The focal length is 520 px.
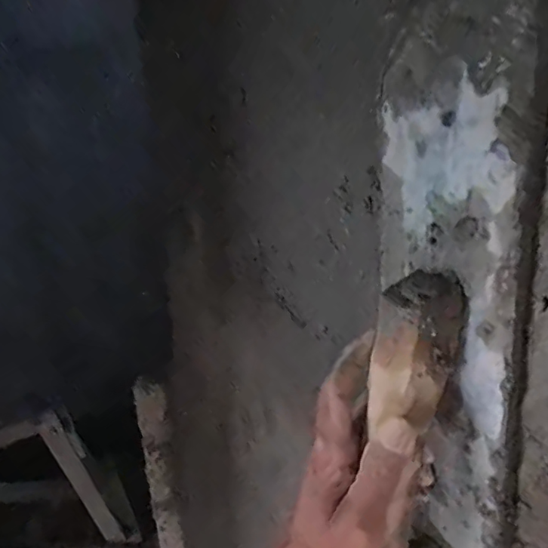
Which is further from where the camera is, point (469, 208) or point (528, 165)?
point (469, 208)

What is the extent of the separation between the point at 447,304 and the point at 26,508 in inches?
70.41

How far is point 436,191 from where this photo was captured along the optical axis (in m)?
0.271

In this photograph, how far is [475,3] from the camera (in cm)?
23.0

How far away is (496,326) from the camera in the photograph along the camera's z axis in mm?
256

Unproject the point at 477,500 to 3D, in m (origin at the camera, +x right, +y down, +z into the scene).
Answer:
(0.118, 0.132, 0.294)

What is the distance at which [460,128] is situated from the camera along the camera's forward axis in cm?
25.1

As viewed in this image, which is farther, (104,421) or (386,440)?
(104,421)

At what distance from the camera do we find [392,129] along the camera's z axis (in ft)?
0.954

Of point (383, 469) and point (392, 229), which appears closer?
point (383, 469)

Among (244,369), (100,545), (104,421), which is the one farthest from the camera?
(100,545)

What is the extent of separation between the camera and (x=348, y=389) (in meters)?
0.291

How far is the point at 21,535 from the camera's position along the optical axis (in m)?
1.611

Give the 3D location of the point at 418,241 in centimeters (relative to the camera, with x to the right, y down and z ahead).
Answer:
(8.1, -1.8, 29.2)

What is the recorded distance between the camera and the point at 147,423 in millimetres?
934

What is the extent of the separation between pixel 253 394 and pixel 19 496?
107.9 cm

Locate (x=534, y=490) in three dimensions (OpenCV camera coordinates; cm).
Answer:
(13.8, 11.5, 27.0)

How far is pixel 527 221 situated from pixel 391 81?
4.19 inches

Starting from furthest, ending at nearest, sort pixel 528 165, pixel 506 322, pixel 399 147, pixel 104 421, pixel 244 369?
1. pixel 104 421
2. pixel 244 369
3. pixel 399 147
4. pixel 506 322
5. pixel 528 165

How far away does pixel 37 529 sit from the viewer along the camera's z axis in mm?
1615

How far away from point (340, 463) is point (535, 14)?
0.230m

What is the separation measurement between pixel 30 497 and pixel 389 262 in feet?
5.684

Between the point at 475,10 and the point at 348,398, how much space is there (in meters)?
0.197
